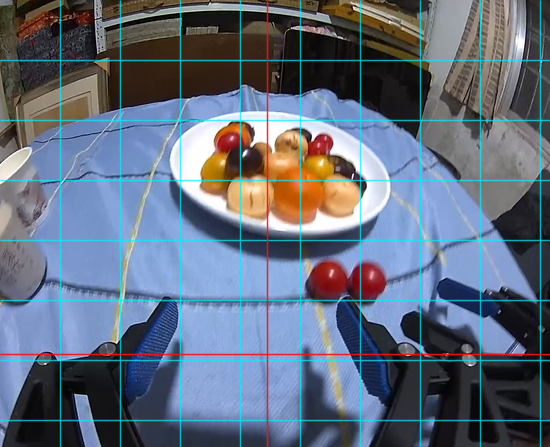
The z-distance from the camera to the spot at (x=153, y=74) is 906 mm.
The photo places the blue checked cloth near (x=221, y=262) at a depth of 196 mm.
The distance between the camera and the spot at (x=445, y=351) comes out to 92 mm.
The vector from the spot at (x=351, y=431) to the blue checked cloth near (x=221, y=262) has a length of 168 mm.
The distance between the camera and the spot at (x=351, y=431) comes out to 113 mm.
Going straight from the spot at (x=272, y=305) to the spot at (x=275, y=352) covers 37 mm.
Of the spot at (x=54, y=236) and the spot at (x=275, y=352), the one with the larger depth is the spot at (x=54, y=236).
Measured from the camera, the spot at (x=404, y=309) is 186 mm away.
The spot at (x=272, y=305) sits 175 mm from the camera.
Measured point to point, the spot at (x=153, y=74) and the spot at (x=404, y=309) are 1285 mm apart.
